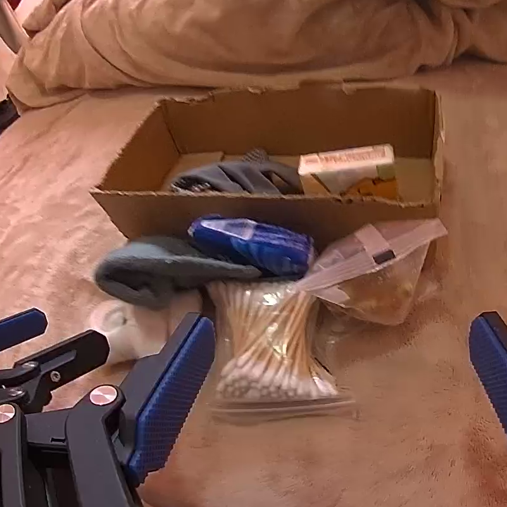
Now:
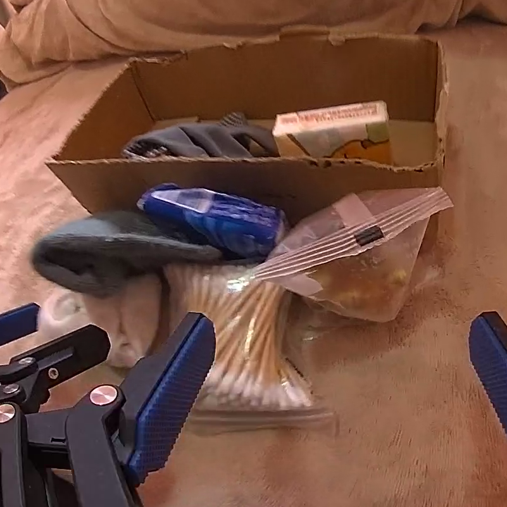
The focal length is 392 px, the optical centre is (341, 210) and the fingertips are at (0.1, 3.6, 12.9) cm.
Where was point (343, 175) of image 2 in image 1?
[361, 210]
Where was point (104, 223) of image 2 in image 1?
[155, 247]
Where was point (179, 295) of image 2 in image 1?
[223, 307]
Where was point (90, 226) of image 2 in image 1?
[144, 249]
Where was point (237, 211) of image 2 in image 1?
[275, 238]
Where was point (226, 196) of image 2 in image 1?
[266, 226]
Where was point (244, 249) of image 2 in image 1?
[280, 268]
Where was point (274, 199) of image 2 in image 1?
[304, 227]
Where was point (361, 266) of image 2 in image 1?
[377, 280]
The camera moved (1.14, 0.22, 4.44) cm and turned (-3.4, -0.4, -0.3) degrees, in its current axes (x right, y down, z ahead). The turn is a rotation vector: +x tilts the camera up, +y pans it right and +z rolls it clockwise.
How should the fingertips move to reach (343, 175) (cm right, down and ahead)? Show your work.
In image 1: (361, 210)
Lens distortion: small
Corrected for the turn = (361, 210) rotated by (3.4, 0.4, 0.3) degrees = (364, 187)
Disparity in x = 364 − 343 = 21 px
Pixels from centre = 364 − 341 = 23 px
Depth = (focal length × move right − pixels from centre × move ahead) ÷ disparity = (392 × 1.14 − 23 × 4.44) ÷ 21 = (446.88 − 102.12) ÷ 21 = 344.76 ÷ 21 = 16.4 cm
Right of the camera = (x − centre x) × depth ÷ focal length = (343 − 341) × 16.4 ÷ 392 = 0.1 cm
Down from the camera = (y − centre y) × depth ÷ focal length = (175 − 210) × 16.4 ÷ 392 = -1.5 cm
From the fingertips = (right, down, depth) − fingertips = (0.1, -1.5, 16.4) − (0.1, 3.6, 12.9) = (0.0, -5.1, 3.5) cm
Would the fingertips close on that exact spot? no
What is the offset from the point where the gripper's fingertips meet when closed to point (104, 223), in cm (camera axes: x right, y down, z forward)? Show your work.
In image 1: (155, 247)
Lens distortion: too large to triangulate
Depth ≈ 17.0 cm
Right of the camera ≈ -11.8 cm
Down from the camera ≈ 0.6 cm
From the fingertips = (right, down, depth) − fingertips = (-11.8, 0.6, 17.0) − (0.1, 3.6, 12.9) = (-11.9, -3.0, 4.1) cm
Would the fingertips close on that exact spot? no
